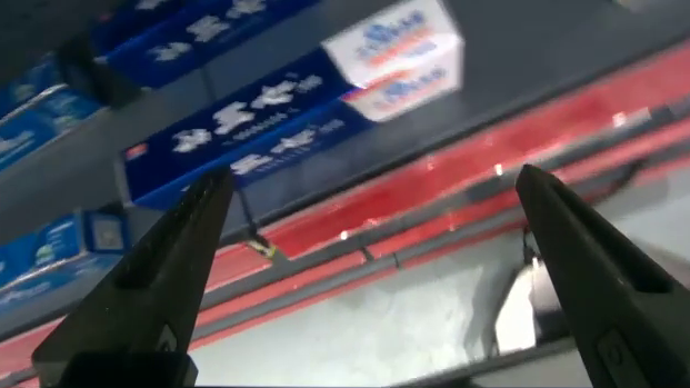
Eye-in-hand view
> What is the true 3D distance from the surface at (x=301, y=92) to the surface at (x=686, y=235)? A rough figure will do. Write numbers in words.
One hundred eighteen centimetres.
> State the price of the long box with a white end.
I can't tell its price from the photo.
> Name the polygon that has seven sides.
A heptagon
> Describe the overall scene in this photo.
Several blue boxes with white lettering lie on a dark surface that has a red strip along its edge. Two dark gripper fingers reach in from the bottom corners, and a pale floor shows below. The picture is somewhat blurry.
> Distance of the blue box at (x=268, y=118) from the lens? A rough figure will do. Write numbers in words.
Twenty-two centimetres.
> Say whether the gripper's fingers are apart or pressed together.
The fingers are apart.
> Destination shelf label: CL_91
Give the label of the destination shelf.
CL_91
